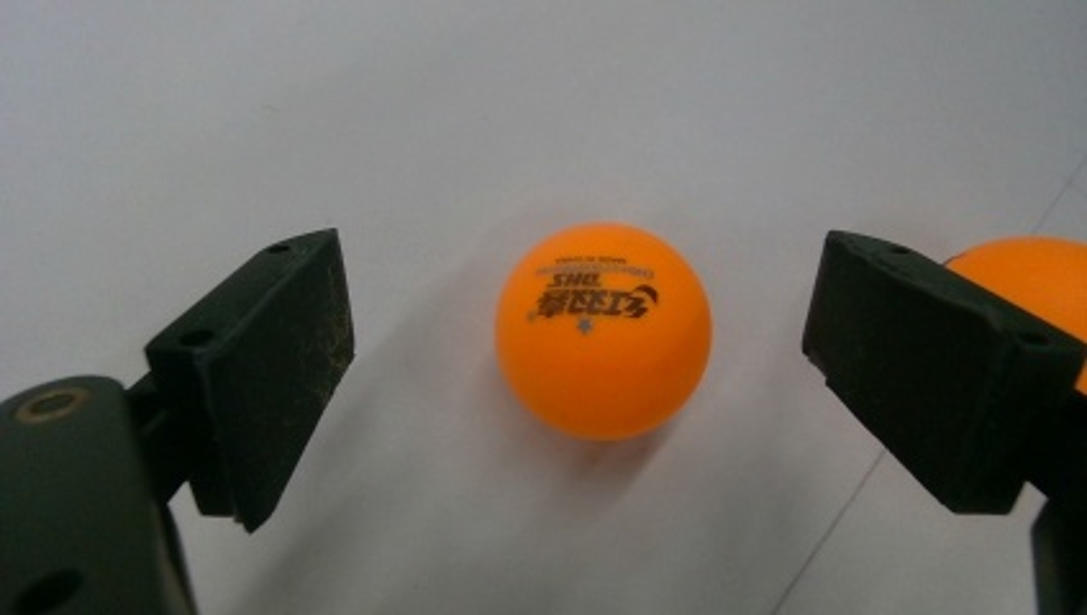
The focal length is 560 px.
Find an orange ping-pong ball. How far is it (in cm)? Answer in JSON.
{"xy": [603, 331], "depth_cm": 8.5}
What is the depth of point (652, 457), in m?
0.116
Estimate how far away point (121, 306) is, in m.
0.116
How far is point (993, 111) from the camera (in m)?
0.164
